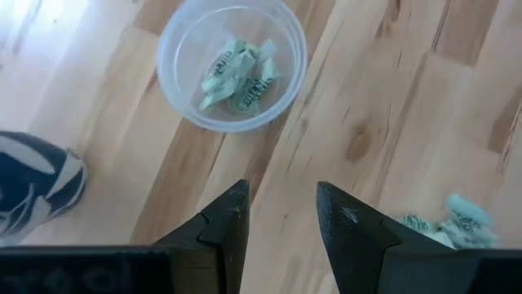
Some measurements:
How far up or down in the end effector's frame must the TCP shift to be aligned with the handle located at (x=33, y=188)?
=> down: 3.1 centimeters
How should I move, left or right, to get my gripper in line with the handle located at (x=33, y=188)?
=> left
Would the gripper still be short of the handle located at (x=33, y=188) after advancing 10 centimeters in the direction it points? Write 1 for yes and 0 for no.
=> 0
